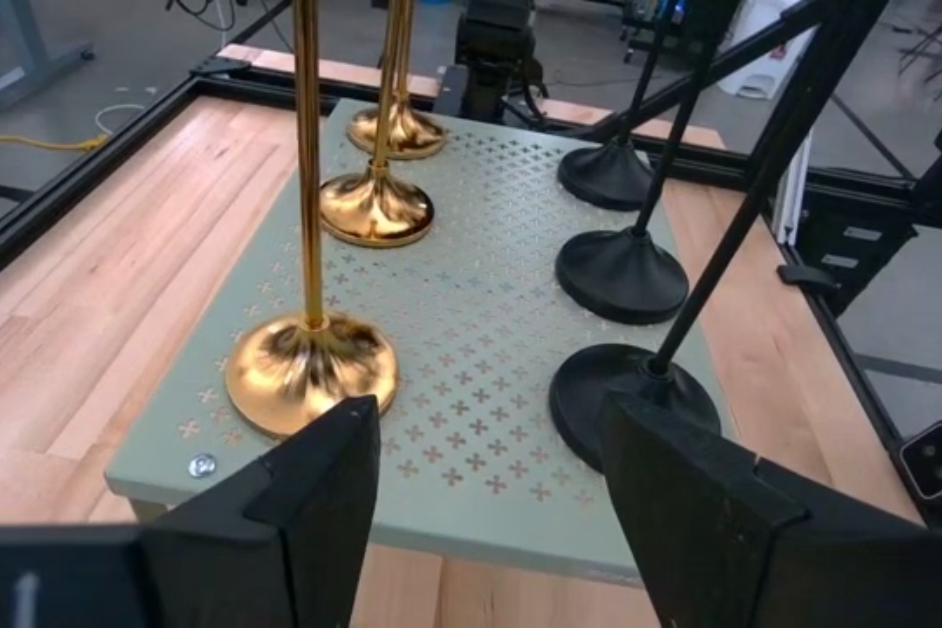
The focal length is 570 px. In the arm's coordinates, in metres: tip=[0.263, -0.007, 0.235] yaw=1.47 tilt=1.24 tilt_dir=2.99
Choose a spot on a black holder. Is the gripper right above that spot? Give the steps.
Black holder: at (621, 276)
Where the gripper would land: below the picture
Offset right in the picture ≈ 0.089 m
Offset up in the picture ≈ 0.160 m
Picture right, in the arm's axes = (cos(yaw), sin(yaw)) = (cos(1.47), sin(1.47)) = (0.101, 0.995)
Picture up, in the arm's axes = (-sin(yaw), cos(yaw)) = (-0.995, 0.101)
Move = offset right × picture right + offset up × picture up = 0.089 × (0.101, 0.995) + 0.160 × (-0.995, 0.101) = (-0.150, 0.105) m
Target = tip + move = (0.263, -0.007) + (-0.150, 0.105) = (0.113, 0.098) m
Distance to move = √((-0.150)² + 0.105²) = 0.183 m
Lined up (within 0.02 m)? 0.183 ≥ 0.02, so no
